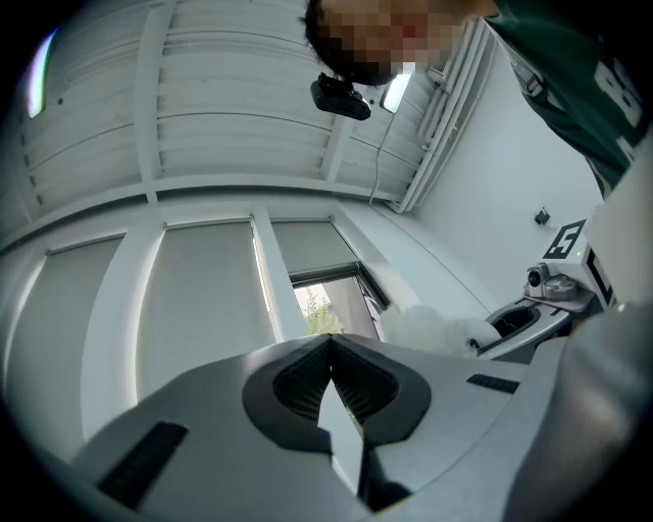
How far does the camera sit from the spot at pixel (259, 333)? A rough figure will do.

~67 cm

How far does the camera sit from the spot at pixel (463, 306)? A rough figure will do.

~100 cm

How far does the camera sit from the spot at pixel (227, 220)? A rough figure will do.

~114 cm

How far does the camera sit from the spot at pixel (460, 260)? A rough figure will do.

~169 cm

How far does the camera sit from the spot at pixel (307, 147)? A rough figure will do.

~128 cm

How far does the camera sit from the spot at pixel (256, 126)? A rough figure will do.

~97 cm

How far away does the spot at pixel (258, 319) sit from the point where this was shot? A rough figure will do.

~72 cm

